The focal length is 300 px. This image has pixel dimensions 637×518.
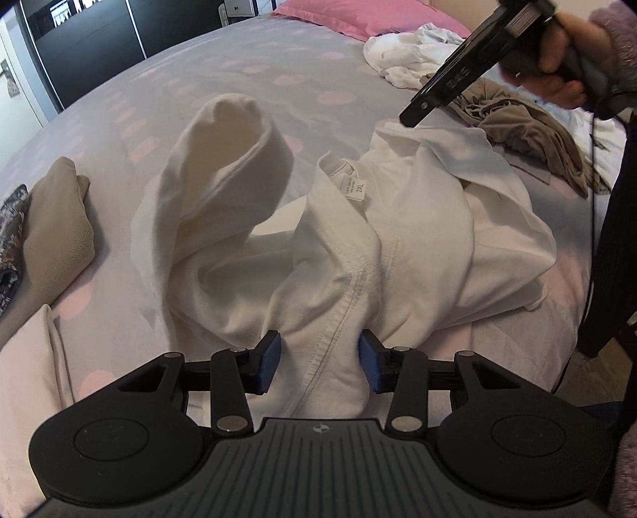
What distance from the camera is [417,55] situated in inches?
18.27

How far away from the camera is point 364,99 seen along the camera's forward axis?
0.465m

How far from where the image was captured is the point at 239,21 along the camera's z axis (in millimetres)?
1459

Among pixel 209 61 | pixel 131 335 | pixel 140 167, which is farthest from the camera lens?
pixel 209 61

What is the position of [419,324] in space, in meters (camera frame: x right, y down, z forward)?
(0.062, 0.036, 0.177)

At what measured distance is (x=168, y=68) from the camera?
77.8 cm

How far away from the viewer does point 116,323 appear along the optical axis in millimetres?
254

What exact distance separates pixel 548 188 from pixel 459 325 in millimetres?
282

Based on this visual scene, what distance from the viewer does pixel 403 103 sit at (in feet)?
1.490

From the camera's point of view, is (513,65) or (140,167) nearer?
(513,65)

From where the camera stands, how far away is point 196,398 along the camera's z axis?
210mm

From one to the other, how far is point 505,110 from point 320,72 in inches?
16.18

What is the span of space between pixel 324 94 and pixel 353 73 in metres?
0.135

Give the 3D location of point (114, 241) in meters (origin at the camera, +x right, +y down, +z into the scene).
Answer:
(-0.269, -0.033, 0.318)

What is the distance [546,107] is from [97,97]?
1431 mm

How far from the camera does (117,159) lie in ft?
1.448

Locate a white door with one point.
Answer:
(16, 84)

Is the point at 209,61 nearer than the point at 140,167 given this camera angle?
No
